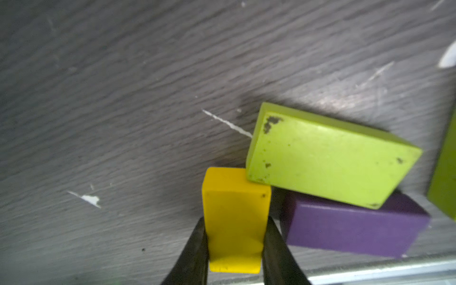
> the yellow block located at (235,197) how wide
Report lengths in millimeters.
28 millimeters
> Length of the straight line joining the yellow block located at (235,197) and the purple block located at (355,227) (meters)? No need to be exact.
0.06 meters
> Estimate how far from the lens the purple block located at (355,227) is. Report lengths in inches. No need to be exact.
3 inches
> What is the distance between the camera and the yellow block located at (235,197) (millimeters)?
67 millimeters
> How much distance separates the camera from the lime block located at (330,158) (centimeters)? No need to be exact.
6 centimeters
